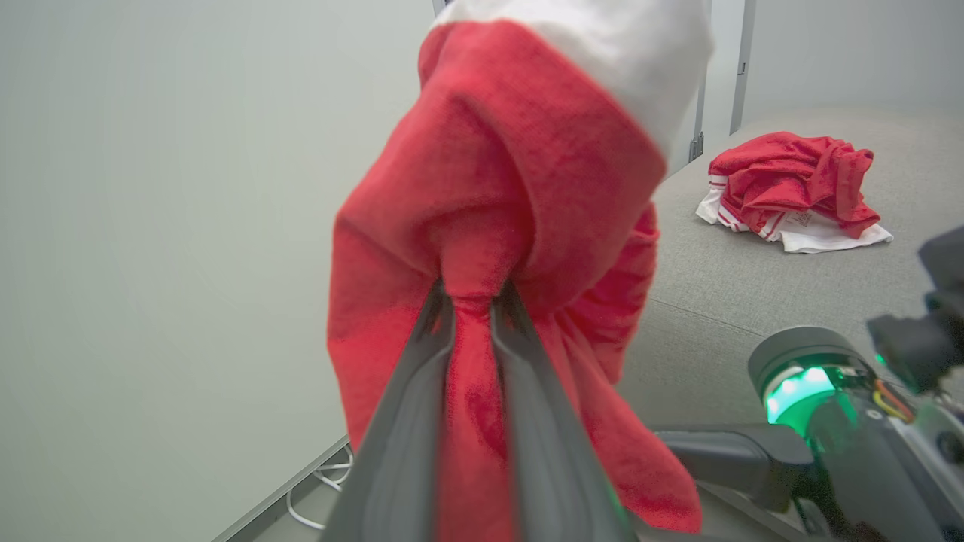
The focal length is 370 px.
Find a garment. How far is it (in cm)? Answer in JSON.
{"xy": [785, 194], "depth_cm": 41.4}
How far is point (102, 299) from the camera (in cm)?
39.4
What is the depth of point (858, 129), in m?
0.726
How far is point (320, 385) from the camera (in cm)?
61.4
